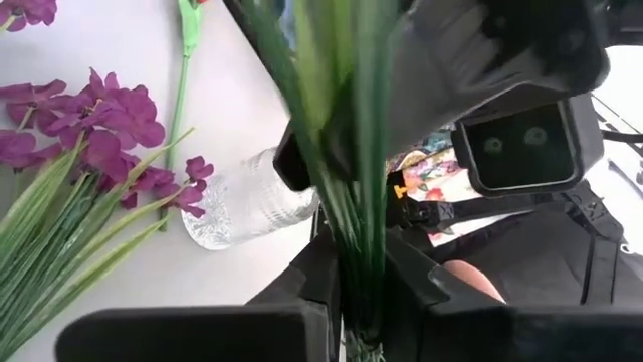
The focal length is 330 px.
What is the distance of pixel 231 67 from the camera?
0.41 metres

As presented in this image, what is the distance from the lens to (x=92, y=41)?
240 mm

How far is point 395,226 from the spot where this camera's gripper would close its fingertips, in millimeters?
633

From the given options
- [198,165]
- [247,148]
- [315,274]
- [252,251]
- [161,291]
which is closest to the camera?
[315,274]

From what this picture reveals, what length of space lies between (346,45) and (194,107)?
28.3cm

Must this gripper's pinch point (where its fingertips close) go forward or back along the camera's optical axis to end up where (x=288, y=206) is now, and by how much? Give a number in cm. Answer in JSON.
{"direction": "forward", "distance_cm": 13.1}

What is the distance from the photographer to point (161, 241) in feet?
0.77

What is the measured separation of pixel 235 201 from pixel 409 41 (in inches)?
7.74

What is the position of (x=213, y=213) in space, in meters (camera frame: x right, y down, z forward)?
(-0.087, 0.023, 0.255)

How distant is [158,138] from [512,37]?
180mm

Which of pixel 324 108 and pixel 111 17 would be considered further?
pixel 111 17

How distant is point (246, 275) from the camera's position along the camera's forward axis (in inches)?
12.10

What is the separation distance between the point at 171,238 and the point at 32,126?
0.11 m

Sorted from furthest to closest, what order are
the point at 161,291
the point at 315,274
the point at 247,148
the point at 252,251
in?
the point at 247,148 → the point at 252,251 → the point at 161,291 → the point at 315,274

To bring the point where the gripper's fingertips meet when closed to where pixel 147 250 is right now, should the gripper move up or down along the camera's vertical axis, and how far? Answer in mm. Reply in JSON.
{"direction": "down", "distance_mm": 27}

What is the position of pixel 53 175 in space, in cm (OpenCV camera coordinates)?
(-13.3, -0.4, 15.8)

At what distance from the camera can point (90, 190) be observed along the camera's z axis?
0.576 ft

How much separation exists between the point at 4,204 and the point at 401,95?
7.85 inches

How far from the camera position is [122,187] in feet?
0.65

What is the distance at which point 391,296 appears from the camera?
8.0 cm

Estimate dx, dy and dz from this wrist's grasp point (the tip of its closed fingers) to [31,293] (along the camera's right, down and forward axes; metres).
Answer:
(-0.145, 0.031, 0.039)

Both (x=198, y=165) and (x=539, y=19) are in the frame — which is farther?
(x=198, y=165)

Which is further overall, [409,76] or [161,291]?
[161,291]

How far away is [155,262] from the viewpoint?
0.23 m

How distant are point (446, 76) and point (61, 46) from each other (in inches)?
10.11

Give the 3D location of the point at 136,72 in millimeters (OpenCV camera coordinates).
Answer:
(-156, -92, 268)

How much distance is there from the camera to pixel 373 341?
91 mm
